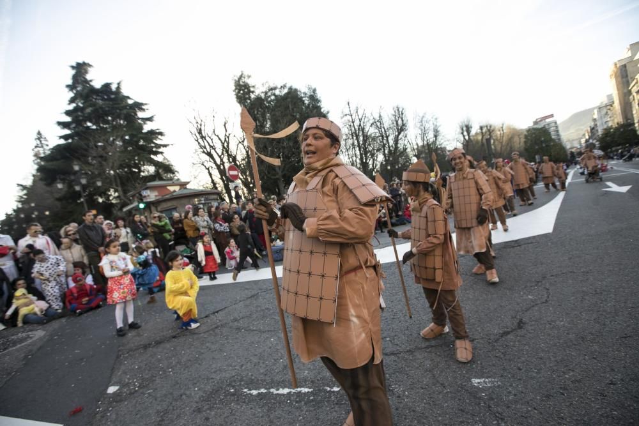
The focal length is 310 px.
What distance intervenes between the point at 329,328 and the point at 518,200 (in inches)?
596

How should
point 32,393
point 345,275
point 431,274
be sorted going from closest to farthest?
1. point 345,275
2. point 431,274
3. point 32,393

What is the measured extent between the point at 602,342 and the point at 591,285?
1.41 metres

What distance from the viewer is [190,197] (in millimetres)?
30844

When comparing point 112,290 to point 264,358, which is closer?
point 264,358

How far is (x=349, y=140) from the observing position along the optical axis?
35.1 meters

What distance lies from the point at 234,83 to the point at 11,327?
26.4 metres

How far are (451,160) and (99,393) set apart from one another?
17.6ft

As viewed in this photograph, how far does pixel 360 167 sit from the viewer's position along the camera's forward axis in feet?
114

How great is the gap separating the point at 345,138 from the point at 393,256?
2940 centimetres

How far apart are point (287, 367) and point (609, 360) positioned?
8.97ft

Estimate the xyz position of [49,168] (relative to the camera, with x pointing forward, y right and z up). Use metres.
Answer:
(27.75, -24.03, 3.98)

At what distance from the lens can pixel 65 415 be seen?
3129 mm

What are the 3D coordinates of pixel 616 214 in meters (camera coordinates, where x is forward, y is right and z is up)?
(7.15, 6.83, -0.03)

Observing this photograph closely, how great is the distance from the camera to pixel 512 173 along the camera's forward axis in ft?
38.0

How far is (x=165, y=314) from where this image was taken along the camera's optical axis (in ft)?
19.0

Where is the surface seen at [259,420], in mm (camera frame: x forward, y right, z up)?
(2490, -482, -1659)

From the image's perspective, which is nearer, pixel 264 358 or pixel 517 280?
pixel 264 358

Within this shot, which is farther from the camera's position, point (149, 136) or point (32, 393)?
point (149, 136)

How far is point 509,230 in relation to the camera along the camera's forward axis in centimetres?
775

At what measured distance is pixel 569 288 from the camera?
3795 millimetres

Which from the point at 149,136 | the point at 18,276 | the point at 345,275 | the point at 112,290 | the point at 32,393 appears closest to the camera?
the point at 345,275

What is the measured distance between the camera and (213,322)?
4.94 m
